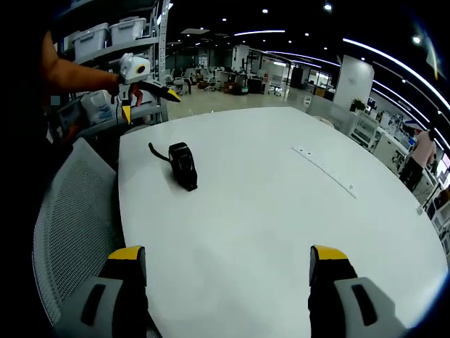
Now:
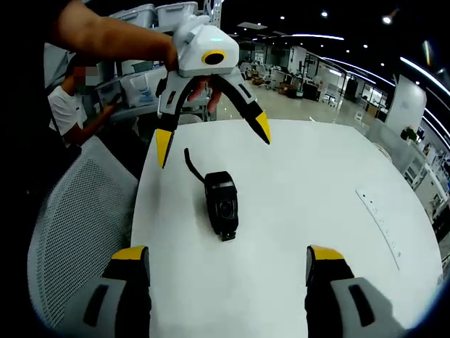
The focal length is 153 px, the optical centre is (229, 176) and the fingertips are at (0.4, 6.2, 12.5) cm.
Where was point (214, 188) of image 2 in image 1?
[176, 151]
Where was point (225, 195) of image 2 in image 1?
[184, 153]
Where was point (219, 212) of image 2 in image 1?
[182, 165]
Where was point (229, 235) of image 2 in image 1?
[192, 186]
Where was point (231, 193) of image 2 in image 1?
[187, 152]
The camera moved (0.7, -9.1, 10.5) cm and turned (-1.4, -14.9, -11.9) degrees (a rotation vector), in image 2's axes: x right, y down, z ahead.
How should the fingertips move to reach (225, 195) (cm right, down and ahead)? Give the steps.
Same point in image 1: (184, 153)
Lens distortion: small
With the camera's turn undone = (184, 153) rotated by (1.4, 14.9, 11.9) degrees = (230, 146)
Disparity in y = 146 − 195 = -49 px
Pixels from centre = 146 − 176 = -30 px
Depth = (focal length × move down − pixels from centre × move ahead) ÷ disparity = (153 × (-9.1) − (-30) × 10.5) ÷ (-49) = (-1392.3 − (-315)) ÷ (-49) = -1077.3 ÷ (-49) = 22.0 cm
Right of the camera = (x − centre x) × depth ÷ focal length = (225 − 229) × 22.0 ÷ 153 = -0.6 cm
Down from the camera = (y − centre y) × depth ÷ focal length = (195 − 176) × 22.0 ÷ 153 = 2.7 cm
From the fingertips = (right, down, depth) − fingertips = (-0.6, 2.7, 22.0) − (0.4, 6.2, 12.5) = (-1.0, -3.5, 9.5) cm
Would closing now pinch that exact spot? no
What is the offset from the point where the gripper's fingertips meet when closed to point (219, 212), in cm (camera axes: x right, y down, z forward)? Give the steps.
Same point in image 1: (182, 165)
Lens distortion: small
With the camera's turn undone = (182, 165) rotated by (1.4, 14.9, 11.9) degrees = (226, 157)
Disparity in y = 157 − 212 = -55 px
Pixels from centre = 157 − 176 = -19 px
Depth = (focal length × move down − pixels from centre × move ahead) ÷ disparity = (153 × (-9.1) − (-19) × 10.5) ÷ (-55) = (-1392.3 − (-199.5)) ÷ (-55) = -1192.8 ÷ (-55) = 21.7 cm
Right of the camera = (x − centre x) × depth ÷ focal length = (219 − 229) × 21.7 ÷ 153 = -1.4 cm
Down from the camera = (y − centre y) × depth ÷ focal length = (212 − 176) × 21.7 ÷ 153 = 5.1 cm
From the fingertips = (right, down, depth) − fingertips = (-1.4, 5.1, 21.7) − (0.4, 6.2, 12.5) = (-1.8, -1.1, 9.2) cm
Would closing now pinch that exact spot? no
